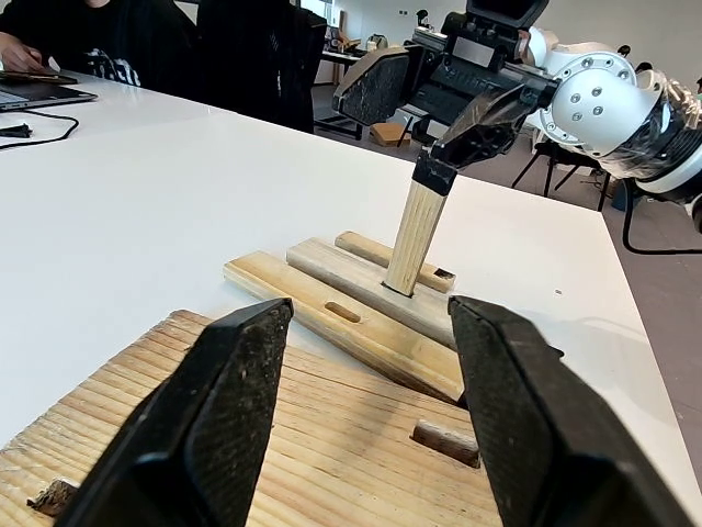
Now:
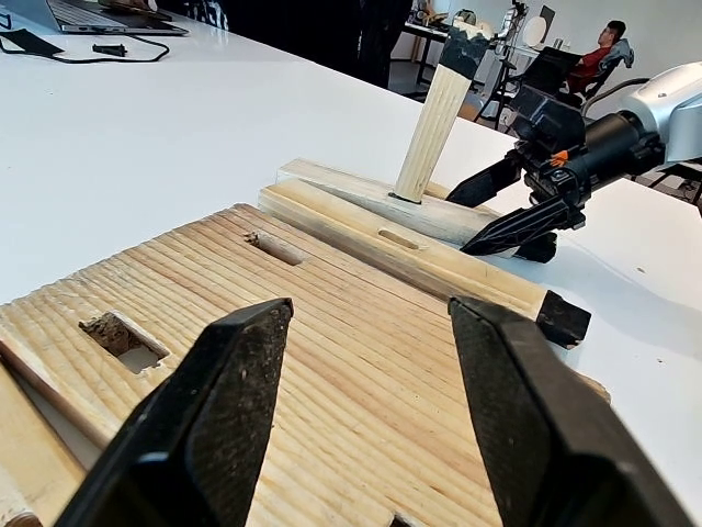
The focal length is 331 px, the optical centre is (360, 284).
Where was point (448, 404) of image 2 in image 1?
[403, 498]
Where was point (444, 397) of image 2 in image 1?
[400, 492]
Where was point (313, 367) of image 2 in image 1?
[272, 494]
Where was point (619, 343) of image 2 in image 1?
hidden
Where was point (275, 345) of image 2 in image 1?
on the gripper
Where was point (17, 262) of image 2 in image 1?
out of view
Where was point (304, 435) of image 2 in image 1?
out of view
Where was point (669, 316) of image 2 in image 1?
[586, 335]
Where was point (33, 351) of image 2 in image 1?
out of view
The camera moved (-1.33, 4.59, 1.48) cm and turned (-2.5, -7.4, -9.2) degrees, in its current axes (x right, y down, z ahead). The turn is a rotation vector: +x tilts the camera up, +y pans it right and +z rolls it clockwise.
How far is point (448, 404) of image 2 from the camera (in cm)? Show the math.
In image 1: (403, 498)
Lens distortion: small
With the camera's turn undone = (403, 498) rotated by (2.5, 7.4, 9.2) degrees = (412, 489)
Shift in y = 489 - 404 = 85 px
Pixels from centre = 489 - 284 = 205 px
Depth = (focal length × move down - pixels from centre × move ahead) / shift = (331 × 4.59 - 205 × 1.48) / 85 = (1519.29 - 303.4) / 85 = 1215.89 / 85 = 14.3 cm
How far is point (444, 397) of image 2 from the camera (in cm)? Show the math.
In image 1: (400, 492)
Lens distortion: small
With the camera's turn undone = (400, 492) rotated by (2.5, 7.4, 9.2) degrees = (410, 483)
Shift in y = 483 - 397 = 86 px
Pixels from centre = 483 - 284 = 199 px
Depth = (focal length × move down - pixels from centre × move ahead) / shift = (331 × 4.59 - 199 × 1.48) / 86 = (1519.29 - 294.52) / 86 = 1224.77 / 86 = 14.2 cm
